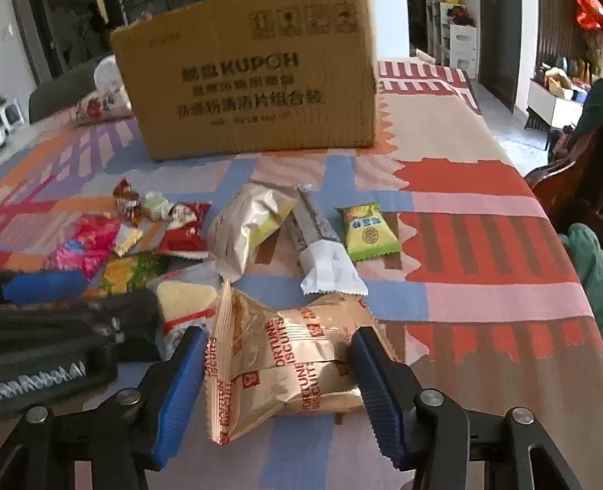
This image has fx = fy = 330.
- please estimate depth for the point at 466,285
- 165 millimetres
- I want the one farther from the camera, the point at 271,323 or the point at 174,132.
- the point at 174,132
- whether the point at 78,203 is farther from the viewer than the point at 504,28
Write 1 for yes and 0 for no.
- 0
- Which object has the greater depth, the point at 166,207 or the point at 550,269?
- the point at 166,207
